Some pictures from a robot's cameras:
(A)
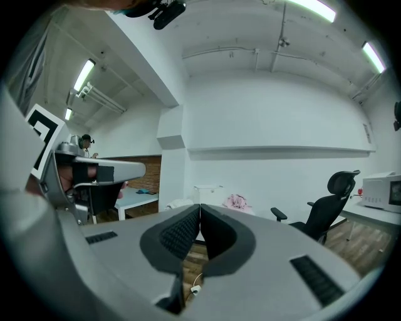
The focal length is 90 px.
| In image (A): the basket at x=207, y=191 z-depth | 98 cm |
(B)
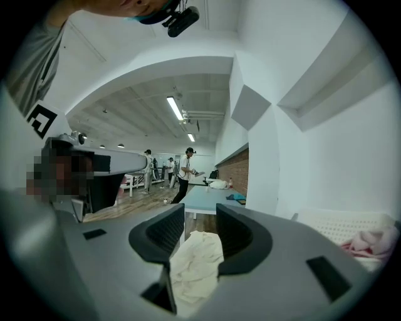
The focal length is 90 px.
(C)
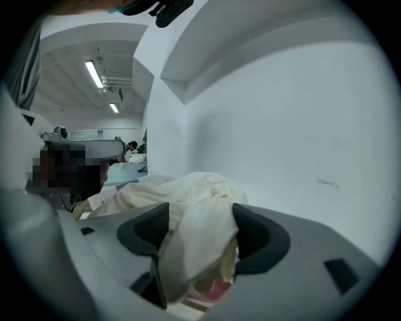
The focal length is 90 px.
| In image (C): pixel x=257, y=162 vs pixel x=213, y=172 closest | pixel x=257, y=162 |
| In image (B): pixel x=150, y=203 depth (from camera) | 231 cm |
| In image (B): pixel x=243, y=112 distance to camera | 66 cm |
